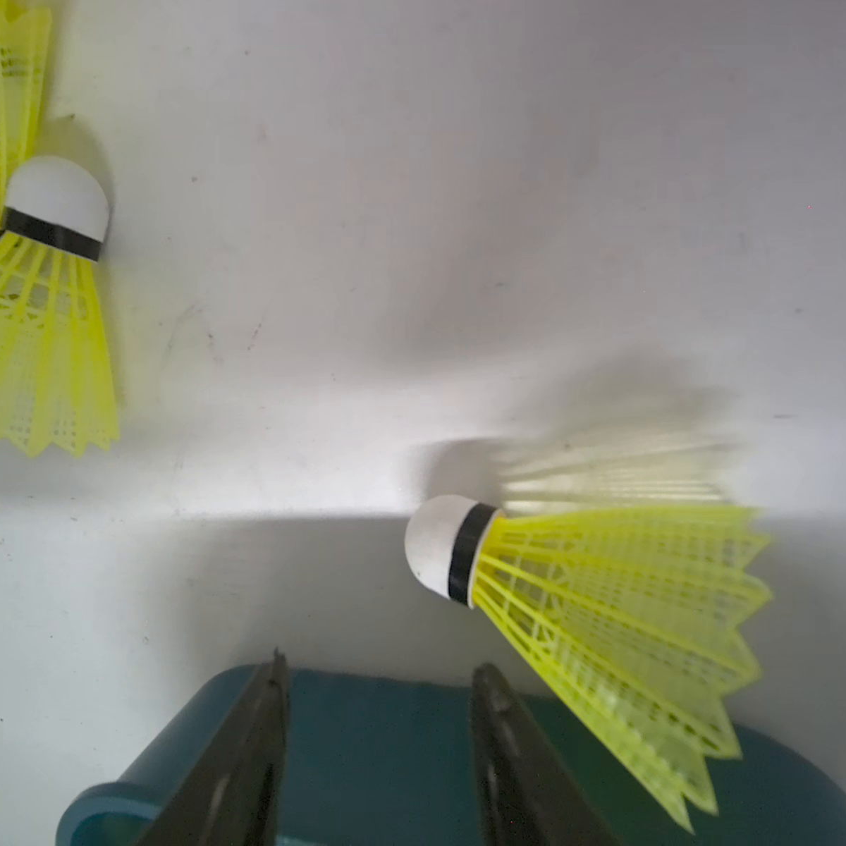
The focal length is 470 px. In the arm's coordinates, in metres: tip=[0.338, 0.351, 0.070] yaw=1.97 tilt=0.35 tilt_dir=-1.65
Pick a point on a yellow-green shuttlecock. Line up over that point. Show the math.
Yellow-green shuttlecock: at (620, 594)
Where the gripper would land: (412, 571)
Gap right in the picture ≈ 0.048 m
Gap up in the picture ≈ 0.012 m (measured in the arm's xy plane; from this camera angle, the point appears below the landing spot)
Picture right, in the arm's axes = (cos(yaw), sin(yaw)) = (cos(1.97), sin(1.97)) = (-0.389, 0.921)
Picture up, in the arm's axes = (-sin(yaw), cos(yaw)) = (-0.921, -0.389)
Move = gap right · picture right + gap up · picture up = 0.048 · (-0.389, 0.921) + 0.012 · (-0.921, -0.389) = (-0.030, 0.040) m
Goal = tip + move = (0.338, 0.351) + (-0.030, 0.040) = (0.308, 0.391) m
Distance to move = √((-0.030)² + 0.040²) = 0.050 m
Already lined up (within 0.02 m)? 0.050 ≥ 0.02, so no
